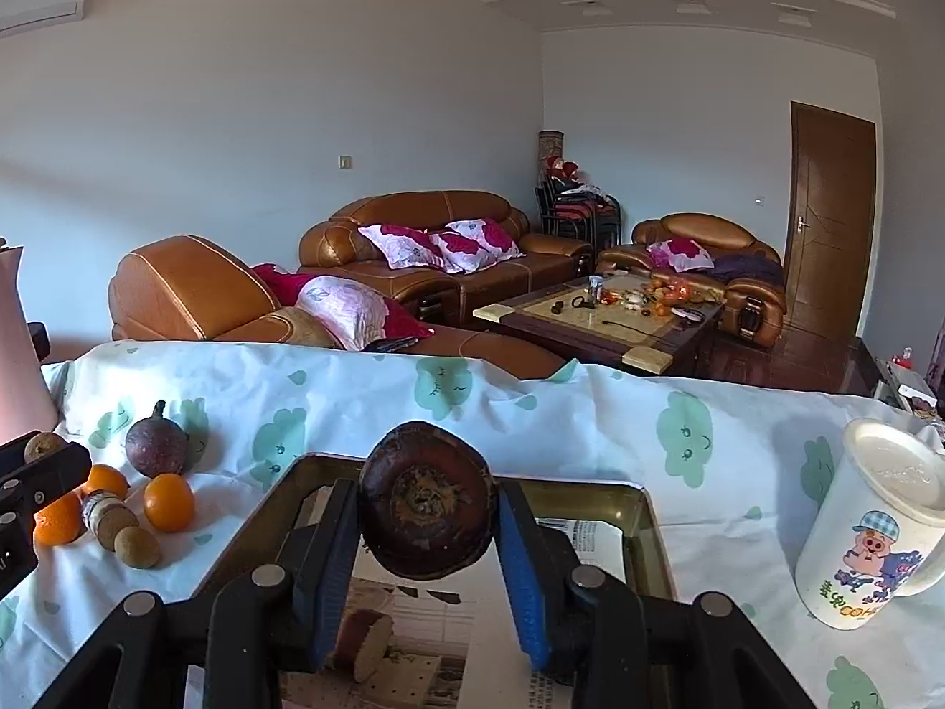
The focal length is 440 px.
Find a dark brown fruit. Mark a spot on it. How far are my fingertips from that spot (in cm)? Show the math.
Where the fingertips would meet: at (427, 499), depth ≈ 12.9 cm
Dark brown fruit: at (425, 504), depth ≈ 11.0 cm
Ahead = object depth - fingertip depth = 11.0 - 12.9 = -1.9 cm
Right of the fingertips ≈ -0.1 cm
Down from the fingertips ≈ -0.4 cm
Total distance = √(ahead² + right² + down²) = √((-1.9)² + (-0.1)² + (-0.4)²) = 1.9 cm
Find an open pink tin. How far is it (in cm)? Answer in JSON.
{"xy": [637, 522], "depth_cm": 21.7}
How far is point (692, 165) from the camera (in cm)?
318.5
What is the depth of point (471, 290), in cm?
233.3
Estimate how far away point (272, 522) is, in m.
0.22
